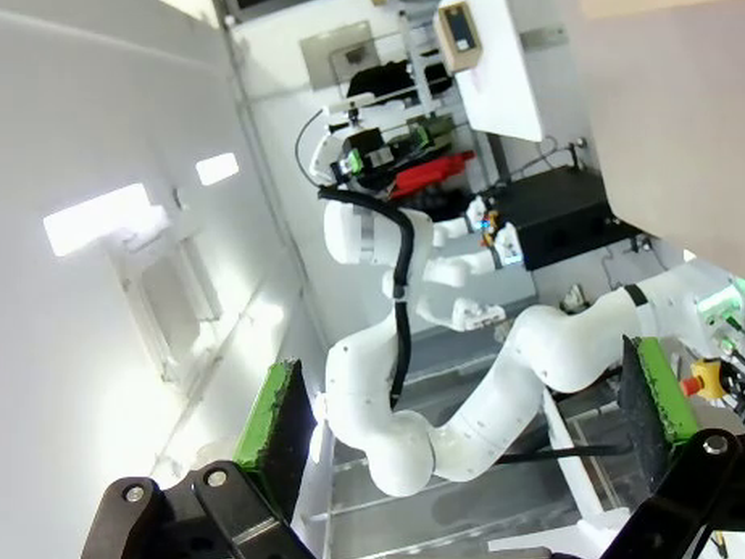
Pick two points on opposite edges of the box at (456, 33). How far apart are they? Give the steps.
Actual size ~ 23.4 cm
Edges: (447, 7), (468, 68)
Size in pixels = sqrt((468 - 447)**2 + (68 - 7)**2) = 65 px
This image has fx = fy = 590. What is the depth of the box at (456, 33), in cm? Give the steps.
Distance = focal length * actual size / size in pixels = 590 * 23.4 / 65 = 212.4 cm
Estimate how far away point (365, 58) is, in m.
5.53
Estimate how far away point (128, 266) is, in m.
2.63
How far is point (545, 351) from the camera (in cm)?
89.1
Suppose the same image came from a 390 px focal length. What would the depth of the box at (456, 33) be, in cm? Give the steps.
Distance = focal length * actual size / size in pixels = 390 * 23.4 / 65 = 140.4 cm
